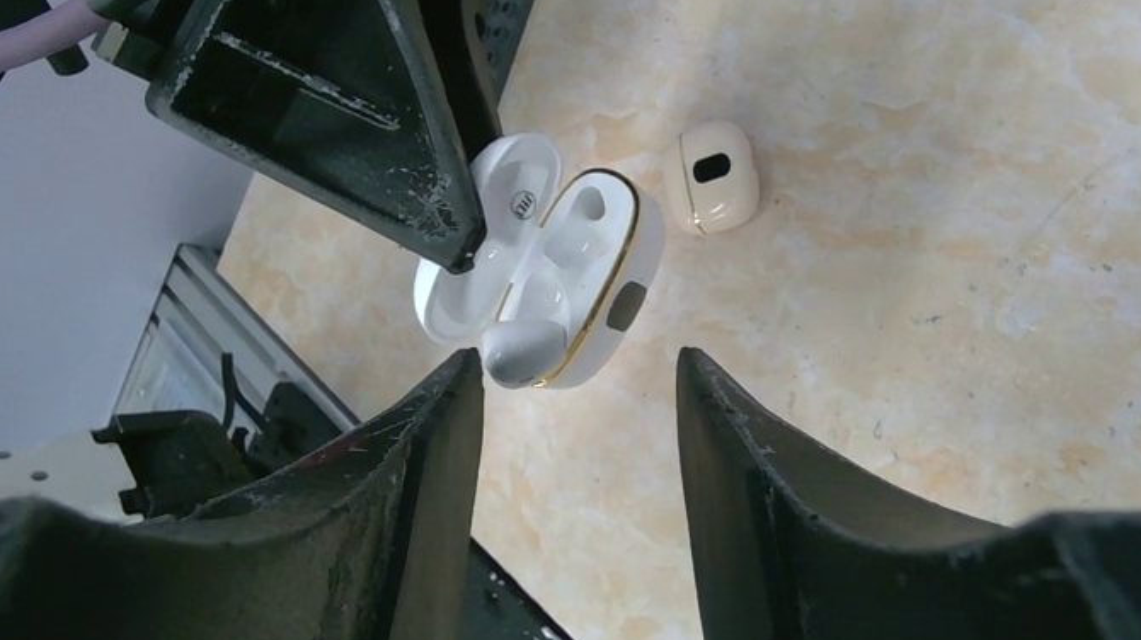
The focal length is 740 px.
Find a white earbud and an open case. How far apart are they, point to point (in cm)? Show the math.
White earbud: at (513, 349), depth ≈ 16.0 cm
Open case: at (559, 264), depth ≈ 17.2 cm
Offset across the image ≈ 2.1 cm
Depth offset = 17.2 − 16.0 = 1.2 cm
Straight-line distance = √(offset across the image² + depth offset²) = √(2.1² + 1.2²) = 2.4 cm
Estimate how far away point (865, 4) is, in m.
0.342
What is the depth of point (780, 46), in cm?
36.3
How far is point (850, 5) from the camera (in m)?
0.346
